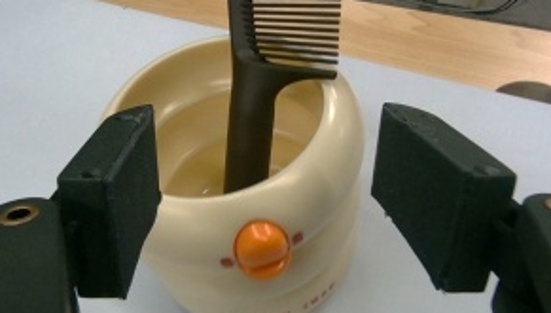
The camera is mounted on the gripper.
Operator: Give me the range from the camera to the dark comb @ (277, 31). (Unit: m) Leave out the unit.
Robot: 0.152
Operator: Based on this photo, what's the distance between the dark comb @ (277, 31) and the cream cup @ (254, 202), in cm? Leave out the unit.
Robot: 6.7
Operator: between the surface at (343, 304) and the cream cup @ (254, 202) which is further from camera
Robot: surface at (343, 304)
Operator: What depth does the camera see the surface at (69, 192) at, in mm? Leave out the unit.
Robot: 70
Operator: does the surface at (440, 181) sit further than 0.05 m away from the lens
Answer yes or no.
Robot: yes
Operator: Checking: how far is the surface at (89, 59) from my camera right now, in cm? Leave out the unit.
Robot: 34.3
